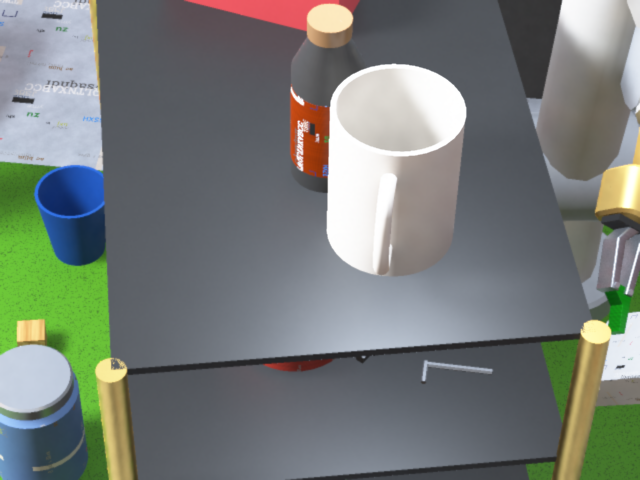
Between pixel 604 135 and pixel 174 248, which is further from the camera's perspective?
pixel 604 135

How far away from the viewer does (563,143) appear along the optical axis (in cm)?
150.1

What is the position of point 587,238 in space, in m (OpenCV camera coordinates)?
(0.252, -0.001, 1.605)

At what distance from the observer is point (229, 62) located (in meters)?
1.296

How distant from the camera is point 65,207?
5.637ft

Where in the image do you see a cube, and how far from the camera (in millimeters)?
(31, 332), 1614 millimeters

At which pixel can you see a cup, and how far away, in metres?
(73,200), 1.717 metres

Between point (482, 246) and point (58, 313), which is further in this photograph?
point (58, 313)

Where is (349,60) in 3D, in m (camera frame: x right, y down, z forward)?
(0.020, -0.119, 1.130)

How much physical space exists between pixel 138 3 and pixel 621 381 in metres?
0.475

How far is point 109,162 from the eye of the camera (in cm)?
121.9

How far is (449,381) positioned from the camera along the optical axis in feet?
4.131

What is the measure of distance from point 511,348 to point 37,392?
1.367 feet

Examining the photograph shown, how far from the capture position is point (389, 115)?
1.154m

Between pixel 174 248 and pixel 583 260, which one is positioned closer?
pixel 174 248

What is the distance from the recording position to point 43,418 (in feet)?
4.725

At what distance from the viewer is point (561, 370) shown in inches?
64.00

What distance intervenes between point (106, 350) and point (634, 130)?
1.767 ft

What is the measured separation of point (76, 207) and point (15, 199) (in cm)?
8.6
